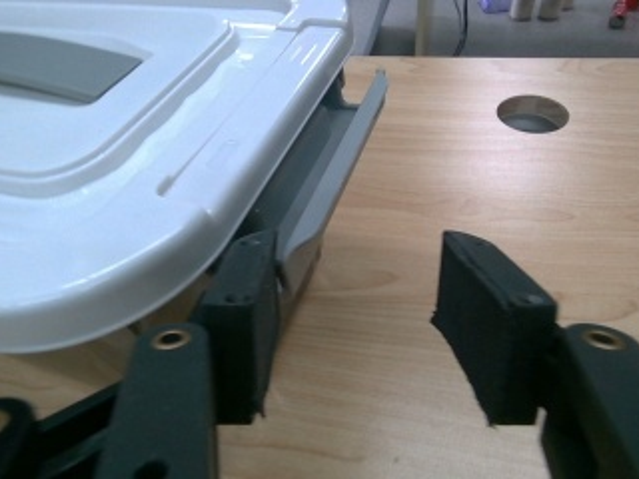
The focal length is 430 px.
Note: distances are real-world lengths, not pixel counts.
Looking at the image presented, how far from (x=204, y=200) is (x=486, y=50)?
1825 mm

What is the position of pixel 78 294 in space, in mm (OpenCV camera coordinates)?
(-60, 14, 109)

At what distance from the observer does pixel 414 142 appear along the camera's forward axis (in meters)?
0.31

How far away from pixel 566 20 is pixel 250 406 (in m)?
2.17

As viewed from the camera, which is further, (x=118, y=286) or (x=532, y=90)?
(x=532, y=90)

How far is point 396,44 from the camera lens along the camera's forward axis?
170.2cm

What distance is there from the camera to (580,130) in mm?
301

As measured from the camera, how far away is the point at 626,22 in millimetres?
1686

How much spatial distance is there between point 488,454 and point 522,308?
131 millimetres

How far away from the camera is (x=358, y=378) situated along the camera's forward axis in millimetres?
201

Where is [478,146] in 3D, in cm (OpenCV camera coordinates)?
(11.1, -6.5, 30.1)

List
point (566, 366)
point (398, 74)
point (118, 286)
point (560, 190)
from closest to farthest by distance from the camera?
point (566, 366)
point (118, 286)
point (560, 190)
point (398, 74)

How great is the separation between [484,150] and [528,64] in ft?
0.42

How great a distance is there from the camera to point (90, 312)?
0.363ft

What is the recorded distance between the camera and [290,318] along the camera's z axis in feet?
0.74

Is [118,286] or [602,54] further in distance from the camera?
[602,54]

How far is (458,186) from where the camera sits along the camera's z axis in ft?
0.91
